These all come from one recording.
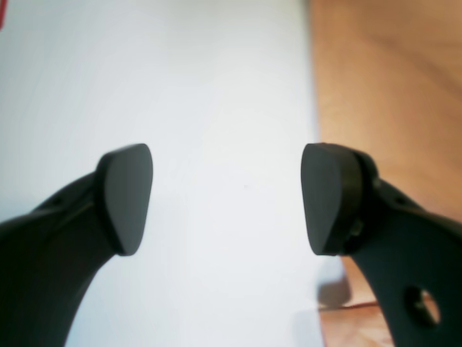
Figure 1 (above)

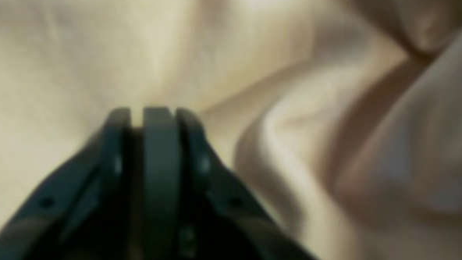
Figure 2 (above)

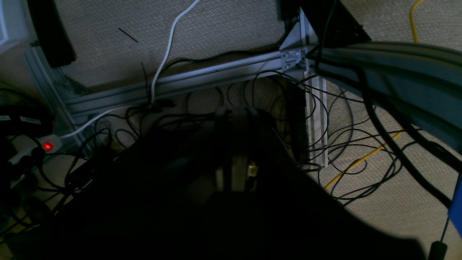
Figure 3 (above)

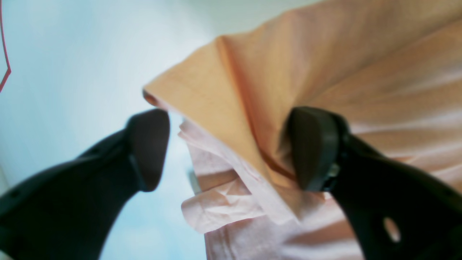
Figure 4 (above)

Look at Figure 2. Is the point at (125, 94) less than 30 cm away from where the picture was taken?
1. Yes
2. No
1
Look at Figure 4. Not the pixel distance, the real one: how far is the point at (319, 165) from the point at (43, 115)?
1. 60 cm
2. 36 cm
2
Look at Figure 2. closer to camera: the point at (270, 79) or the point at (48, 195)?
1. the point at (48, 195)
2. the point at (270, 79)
1
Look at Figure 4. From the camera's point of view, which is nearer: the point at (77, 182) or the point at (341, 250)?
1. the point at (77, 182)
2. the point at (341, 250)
1
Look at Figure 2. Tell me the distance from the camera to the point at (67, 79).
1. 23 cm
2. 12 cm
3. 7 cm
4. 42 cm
2
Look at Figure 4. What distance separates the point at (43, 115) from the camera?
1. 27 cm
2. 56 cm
1
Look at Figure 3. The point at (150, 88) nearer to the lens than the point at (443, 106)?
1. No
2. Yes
1
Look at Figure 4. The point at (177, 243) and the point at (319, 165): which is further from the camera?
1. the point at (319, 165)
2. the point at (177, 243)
2
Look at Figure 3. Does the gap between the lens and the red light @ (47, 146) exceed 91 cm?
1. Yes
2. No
2
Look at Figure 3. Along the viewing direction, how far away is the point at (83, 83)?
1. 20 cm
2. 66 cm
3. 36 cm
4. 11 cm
2
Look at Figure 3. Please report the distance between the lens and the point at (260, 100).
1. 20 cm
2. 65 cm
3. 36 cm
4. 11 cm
2
